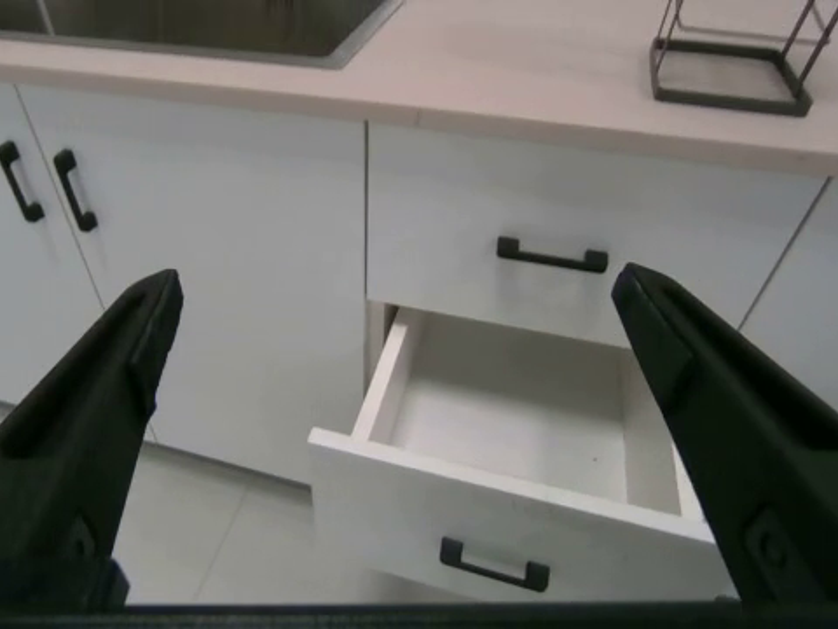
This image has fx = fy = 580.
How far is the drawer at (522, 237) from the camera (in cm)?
52.0
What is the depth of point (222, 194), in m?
0.61
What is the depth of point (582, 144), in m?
0.46
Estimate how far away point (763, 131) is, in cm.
44.5
